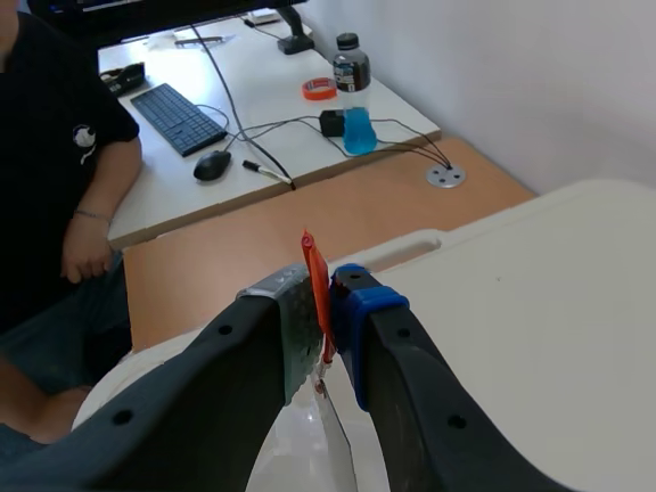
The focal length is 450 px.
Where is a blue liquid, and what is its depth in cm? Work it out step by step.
Pixel: (360, 139)
Opposite edges: (360, 108), (360, 154)
Size in pixels = 154 - 108 = 46 px
Physical size ≈ 9.0 cm
Distance from the camera = focal length * physical size / size in pixels = 450 * 9.0 / 46 = 88.0 cm
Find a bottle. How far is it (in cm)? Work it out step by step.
Pixel: (353, 73)
Opposite edges: (347, 33), (363, 154)
Size in pixels = sqrt((363 - 347)^2 + (154 - 33)^2) = 122 px
Physical size ≈ 22.8 cm
Distance from the camera = focal length * physical size / size in pixels = 450 * 22.8 / 122 = 84.1 cm
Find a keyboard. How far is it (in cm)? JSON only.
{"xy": [188, 130], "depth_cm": 103.8}
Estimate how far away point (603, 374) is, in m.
0.303
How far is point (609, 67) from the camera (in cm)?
56.9
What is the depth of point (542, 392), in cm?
29.9
